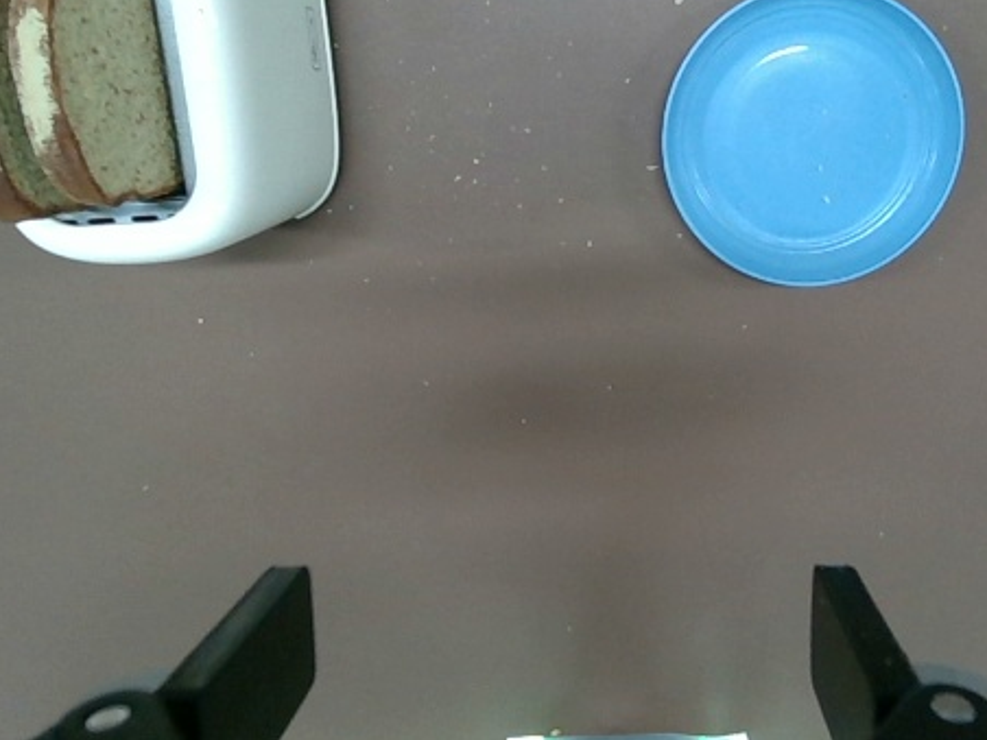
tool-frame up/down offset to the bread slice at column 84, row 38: 141 millimetres up
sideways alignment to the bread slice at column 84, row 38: 215 millimetres to the left
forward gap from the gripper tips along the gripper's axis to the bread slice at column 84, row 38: 201 millimetres
